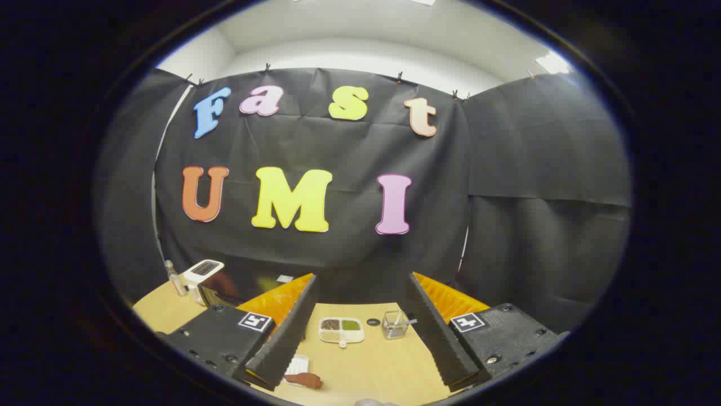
Question: The white divided dish at [341, 329] is how far from the camera? Report lengths in cm. Tell me briefly.
Answer: About 51.3 cm.

Question: How far into the scene is the dark round lid at [372, 322], counting from the camera? Report lengths in cm. Answer in a sentence.
Answer: It's roughly 58.1 cm from the lens.

Question: Say the depth of the surface at [336, 225]. Report lengths in cm. Tell me briefly.
Answer: Approximately 78.3 cm.

Question: Find the real distance, not the image one, between the surface at [208, 185] and the surface at [374, 315]. Report lengths in cm. Tell me briefly.
Answer: Roughly 101.1 cm in a straight line.

Question: the depth at the surface at [208, 185]? Report lengths in cm. Tell me briefly.
Answer: 64.1 cm from the camera.

Question: What is the depth separation between the surface at [374, 315] and the surface at [412, 157], the farther of the two? Report lengths in cm. Tell me briefly.
Answer: Around 21.1 cm, I think.

